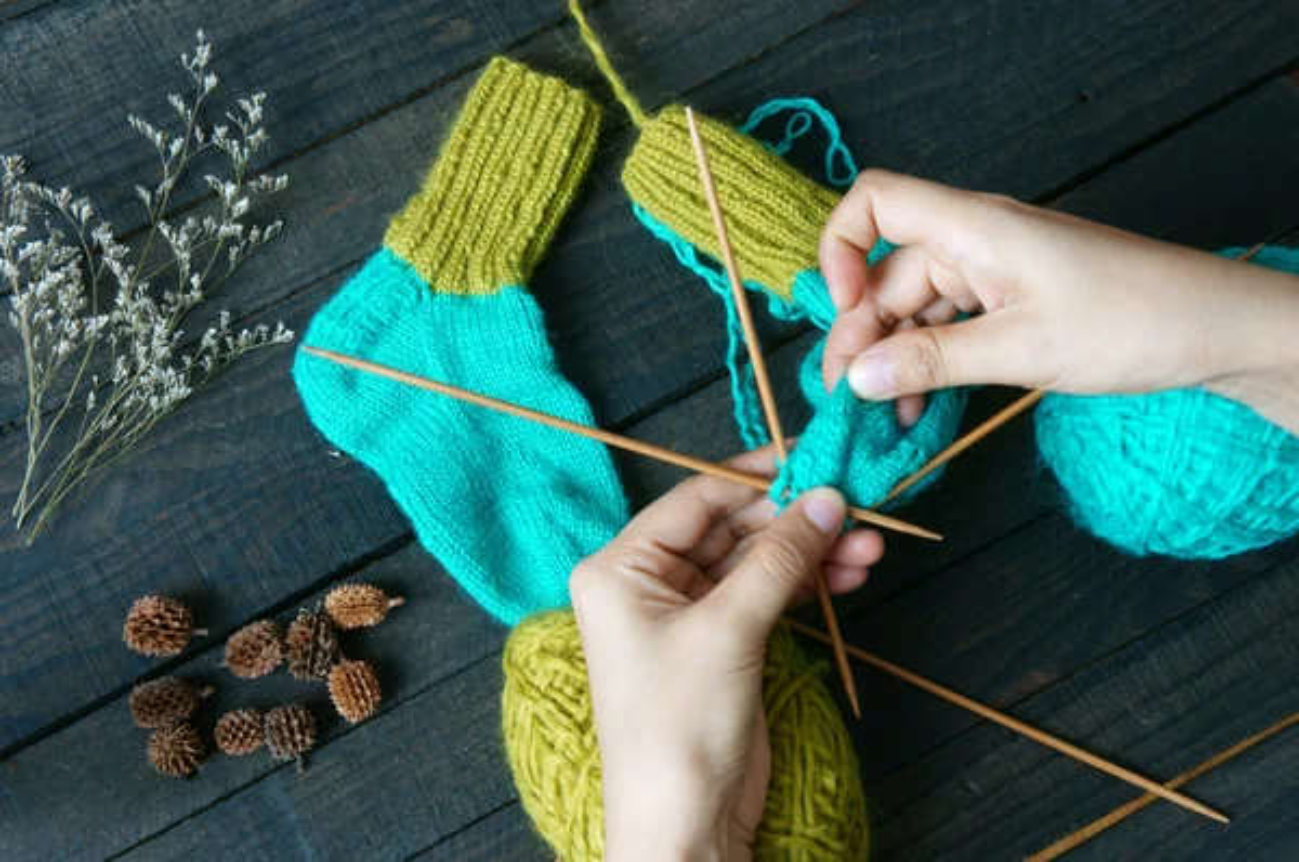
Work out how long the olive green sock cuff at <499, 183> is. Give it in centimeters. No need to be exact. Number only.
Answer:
8
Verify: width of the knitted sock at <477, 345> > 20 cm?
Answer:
no
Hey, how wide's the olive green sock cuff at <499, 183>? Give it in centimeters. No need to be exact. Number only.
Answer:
4
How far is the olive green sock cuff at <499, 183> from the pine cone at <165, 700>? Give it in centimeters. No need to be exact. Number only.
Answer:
20
